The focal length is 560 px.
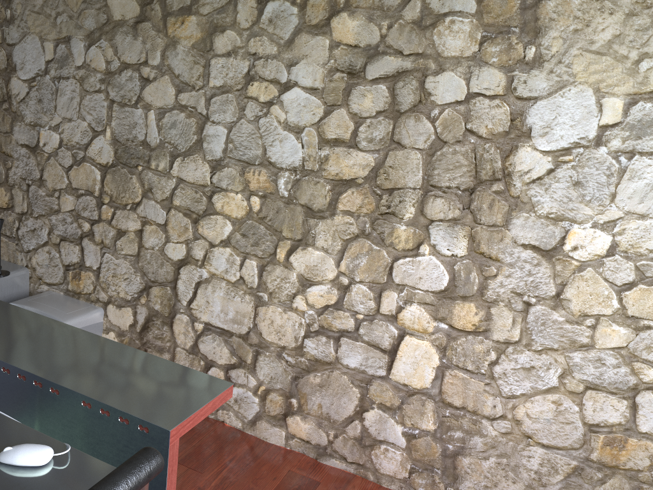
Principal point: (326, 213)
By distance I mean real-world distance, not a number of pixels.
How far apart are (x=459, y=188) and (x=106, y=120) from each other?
1.68 meters

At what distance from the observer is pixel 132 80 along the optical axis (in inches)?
101

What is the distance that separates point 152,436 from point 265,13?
1613mm

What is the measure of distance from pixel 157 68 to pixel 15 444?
5.66 feet

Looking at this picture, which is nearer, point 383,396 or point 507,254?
point 507,254

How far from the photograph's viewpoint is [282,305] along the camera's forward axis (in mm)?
2410

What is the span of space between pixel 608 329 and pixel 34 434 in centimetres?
172

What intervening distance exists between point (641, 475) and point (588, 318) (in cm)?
56

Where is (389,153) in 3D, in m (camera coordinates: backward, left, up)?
(-2.12, -0.24, 0.23)

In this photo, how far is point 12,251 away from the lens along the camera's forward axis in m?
3.08

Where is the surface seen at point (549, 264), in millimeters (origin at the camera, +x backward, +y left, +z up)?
(-1946, -768, -176)

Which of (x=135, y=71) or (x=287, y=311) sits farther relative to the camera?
(x=135, y=71)

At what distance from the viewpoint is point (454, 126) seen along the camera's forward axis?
2019mm

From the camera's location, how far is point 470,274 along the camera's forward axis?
206cm

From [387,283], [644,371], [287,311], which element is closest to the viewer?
[644,371]

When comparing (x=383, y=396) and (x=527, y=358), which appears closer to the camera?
(x=527, y=358)

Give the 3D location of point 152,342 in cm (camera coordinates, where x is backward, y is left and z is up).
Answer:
(-274, 84, -63)

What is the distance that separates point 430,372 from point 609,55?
50.6 inches

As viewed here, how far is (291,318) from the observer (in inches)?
94.5

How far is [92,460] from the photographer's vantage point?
1.19 m

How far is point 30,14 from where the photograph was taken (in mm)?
2766

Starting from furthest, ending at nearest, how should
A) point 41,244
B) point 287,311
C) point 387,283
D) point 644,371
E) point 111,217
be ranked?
point 41,244, point 111,217, point 287,311, point 387,283, point 644,371

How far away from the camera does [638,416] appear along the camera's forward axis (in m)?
1.90
